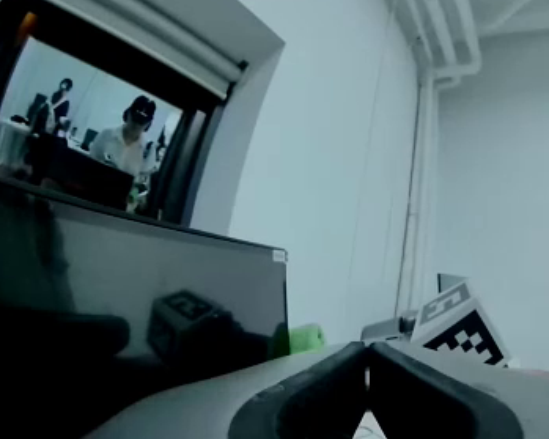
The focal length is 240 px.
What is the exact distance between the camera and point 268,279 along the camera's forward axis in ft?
0.67

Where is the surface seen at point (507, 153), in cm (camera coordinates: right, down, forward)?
(150.7, -48.6, 105.4)

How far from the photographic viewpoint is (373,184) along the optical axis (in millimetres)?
936

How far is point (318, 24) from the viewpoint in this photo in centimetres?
69.4

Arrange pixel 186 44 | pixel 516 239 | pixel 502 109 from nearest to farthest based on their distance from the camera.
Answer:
pixel 186 44 → pixel 516 239 → pixel 502 109

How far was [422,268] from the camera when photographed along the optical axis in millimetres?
1166

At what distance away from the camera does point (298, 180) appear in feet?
2.16

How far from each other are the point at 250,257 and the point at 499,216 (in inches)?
64.08

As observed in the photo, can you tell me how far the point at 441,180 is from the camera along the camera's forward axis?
138.1 centimetres

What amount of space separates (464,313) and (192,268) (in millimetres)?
187

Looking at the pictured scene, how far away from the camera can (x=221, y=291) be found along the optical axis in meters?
0.15

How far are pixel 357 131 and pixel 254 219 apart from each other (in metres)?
0.58

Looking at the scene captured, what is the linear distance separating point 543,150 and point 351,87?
1.41 m

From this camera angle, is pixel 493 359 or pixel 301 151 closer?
pixel 493 359

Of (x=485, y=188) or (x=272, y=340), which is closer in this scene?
(x=272, y=340)

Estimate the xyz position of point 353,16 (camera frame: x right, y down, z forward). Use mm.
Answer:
(269, -903, 833)

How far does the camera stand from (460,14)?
2.888 feet

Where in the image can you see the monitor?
(43, 266)
